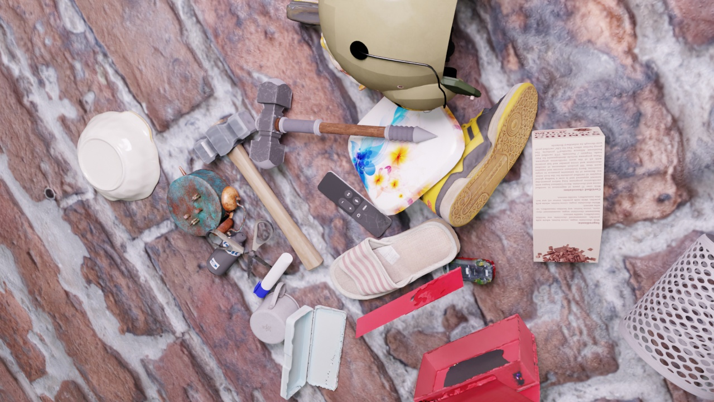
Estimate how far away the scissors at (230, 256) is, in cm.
97.6
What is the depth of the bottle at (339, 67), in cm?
81.0
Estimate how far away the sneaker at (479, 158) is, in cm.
79.3
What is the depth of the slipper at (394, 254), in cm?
90.7
